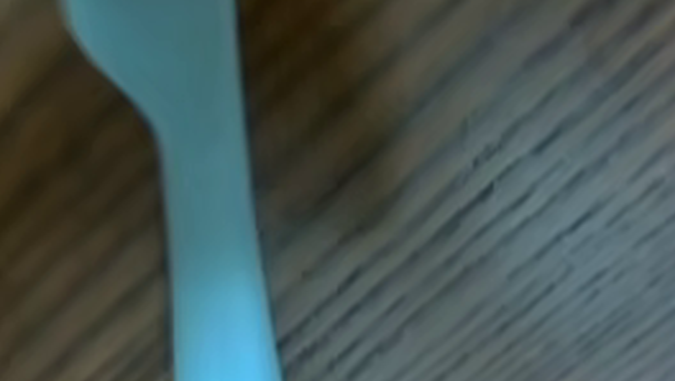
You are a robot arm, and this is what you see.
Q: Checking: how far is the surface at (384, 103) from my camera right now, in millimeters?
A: 118 mm from the camera.
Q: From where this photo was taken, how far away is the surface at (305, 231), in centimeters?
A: 12.6 cm, roughly.
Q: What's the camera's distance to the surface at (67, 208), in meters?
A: Close to 0.119 m.
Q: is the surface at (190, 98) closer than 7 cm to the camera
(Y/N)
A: N
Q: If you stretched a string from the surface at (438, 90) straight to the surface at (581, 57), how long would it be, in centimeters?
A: Straight line: 1.9 cm.
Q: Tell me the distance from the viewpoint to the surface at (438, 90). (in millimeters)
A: Roughly 119 mm from the viewpoint.
